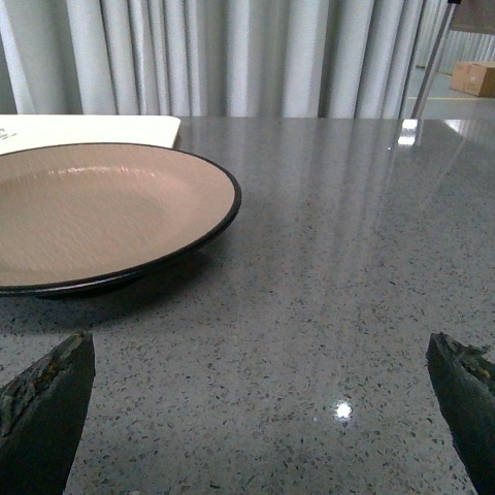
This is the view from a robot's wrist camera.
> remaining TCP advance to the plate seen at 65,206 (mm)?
Something like 220 mm.
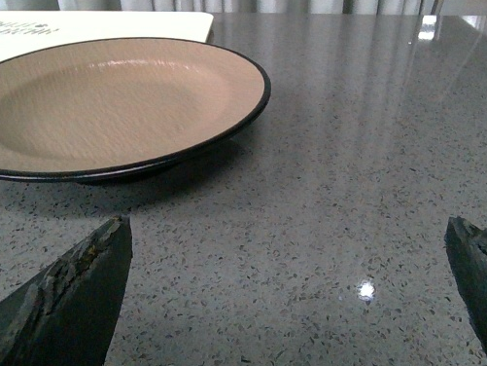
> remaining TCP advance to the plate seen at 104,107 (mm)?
Something like 204 mm.
